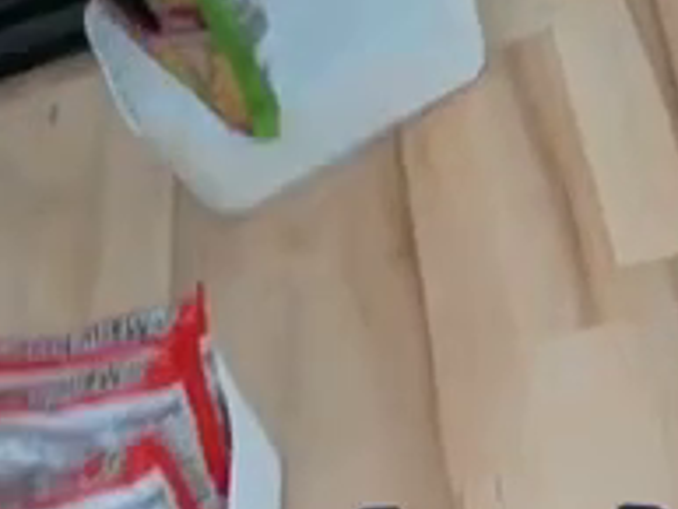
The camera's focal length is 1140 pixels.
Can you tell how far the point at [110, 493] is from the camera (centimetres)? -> 42.3 cm
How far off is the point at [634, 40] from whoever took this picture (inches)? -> 24.1 in
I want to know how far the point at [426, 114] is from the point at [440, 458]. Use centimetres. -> 21.6 cm
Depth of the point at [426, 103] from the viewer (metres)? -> 0.629 m
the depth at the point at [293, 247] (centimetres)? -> 60.7 cm
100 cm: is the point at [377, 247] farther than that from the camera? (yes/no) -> no
